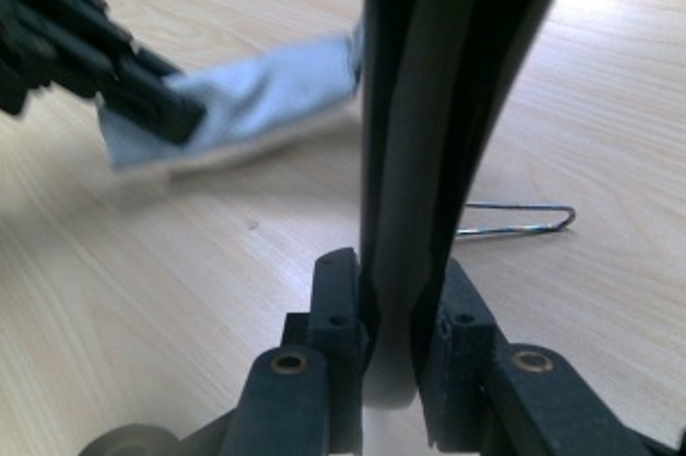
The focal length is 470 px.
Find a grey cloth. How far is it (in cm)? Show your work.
Position in the image: (261, 92)
Endpoints: (225, 66), (245, 144)
Apparent span = sqrt((245 - 225)^2 + (144 - 66)^2) = 81 px
Actual span: about 3.6 cm
Distance = focal length * actual span / apparent span = 470 * 3.6 / 81 = 20.9 cm
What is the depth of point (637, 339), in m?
0.159
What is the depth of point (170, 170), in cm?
26.8
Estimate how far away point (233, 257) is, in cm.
21.8
